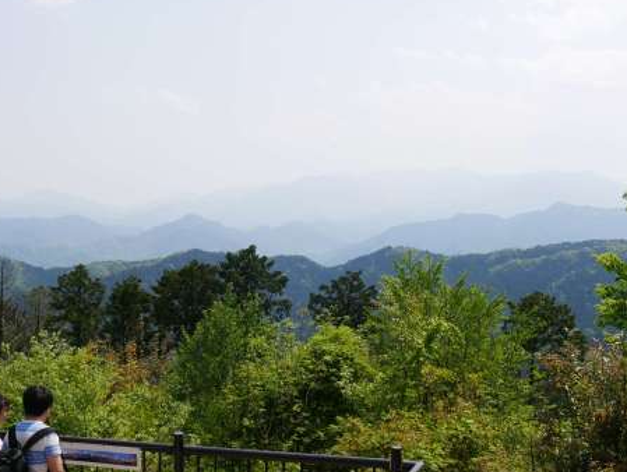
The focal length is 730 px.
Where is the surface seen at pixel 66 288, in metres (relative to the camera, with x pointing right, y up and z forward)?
(-23.73, -5.06, 69.17)

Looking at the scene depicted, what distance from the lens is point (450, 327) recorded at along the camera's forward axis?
21.9 meters

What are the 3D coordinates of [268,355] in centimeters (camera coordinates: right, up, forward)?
(-183, -490, 2968)

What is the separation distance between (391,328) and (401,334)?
1.07m

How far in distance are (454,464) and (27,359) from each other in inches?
483

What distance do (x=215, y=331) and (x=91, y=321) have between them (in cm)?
3608

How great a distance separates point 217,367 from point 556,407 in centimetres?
2521

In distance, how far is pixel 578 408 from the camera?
8749 millimetres

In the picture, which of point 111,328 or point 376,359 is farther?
point 111,328

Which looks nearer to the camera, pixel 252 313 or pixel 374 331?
pixel 374 331

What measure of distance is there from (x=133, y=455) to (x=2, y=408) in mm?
1581

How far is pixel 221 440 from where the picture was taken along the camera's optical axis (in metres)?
24.1

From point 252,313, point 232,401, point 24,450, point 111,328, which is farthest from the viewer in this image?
point 111,328

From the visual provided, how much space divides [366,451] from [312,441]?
1054cm

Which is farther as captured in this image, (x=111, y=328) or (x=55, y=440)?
(x=111, y=328)

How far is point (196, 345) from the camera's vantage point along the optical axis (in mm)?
34771

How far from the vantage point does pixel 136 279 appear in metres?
72.0

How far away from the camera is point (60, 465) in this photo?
551 centimetres

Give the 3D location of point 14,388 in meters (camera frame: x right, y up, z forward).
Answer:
(-7.07, -3.62, 16.93)

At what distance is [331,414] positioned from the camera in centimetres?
2213

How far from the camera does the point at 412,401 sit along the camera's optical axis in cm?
1736

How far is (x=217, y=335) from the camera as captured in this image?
3442 cm

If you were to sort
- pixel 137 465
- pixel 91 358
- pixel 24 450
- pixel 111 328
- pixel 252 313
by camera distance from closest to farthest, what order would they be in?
pixel 24 450, pixel 137 465, pixel 91 358, pixel 252 313, pixel 111 328
